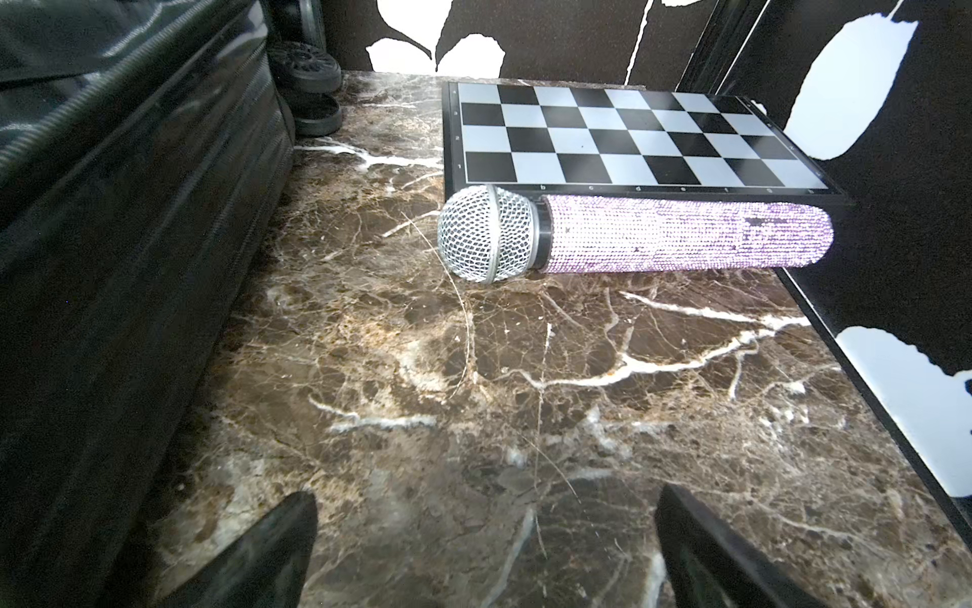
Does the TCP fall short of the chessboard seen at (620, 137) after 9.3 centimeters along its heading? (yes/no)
Yes.
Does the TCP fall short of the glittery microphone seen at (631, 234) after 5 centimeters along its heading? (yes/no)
Yes.
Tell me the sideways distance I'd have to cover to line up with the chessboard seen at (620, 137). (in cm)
right: 10
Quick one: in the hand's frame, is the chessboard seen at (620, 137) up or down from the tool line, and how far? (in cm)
up: 8
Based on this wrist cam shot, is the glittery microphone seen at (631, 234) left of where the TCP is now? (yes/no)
No.
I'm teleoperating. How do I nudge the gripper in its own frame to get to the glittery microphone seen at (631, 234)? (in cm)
right: 8, up: 4, forward: 12
